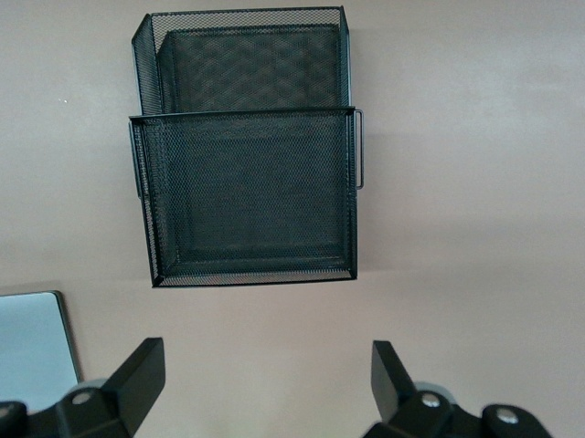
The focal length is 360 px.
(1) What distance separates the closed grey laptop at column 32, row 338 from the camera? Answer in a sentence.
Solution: It's roughly 58.8 centimetres from the lens.
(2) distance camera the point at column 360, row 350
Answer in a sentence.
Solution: It's about 60.3 centimetres away.
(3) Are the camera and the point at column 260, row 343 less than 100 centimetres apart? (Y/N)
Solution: Y
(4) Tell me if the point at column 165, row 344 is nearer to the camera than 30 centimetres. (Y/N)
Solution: N
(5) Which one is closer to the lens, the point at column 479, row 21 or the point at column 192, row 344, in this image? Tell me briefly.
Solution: Looks like the point at column 479, row 21.
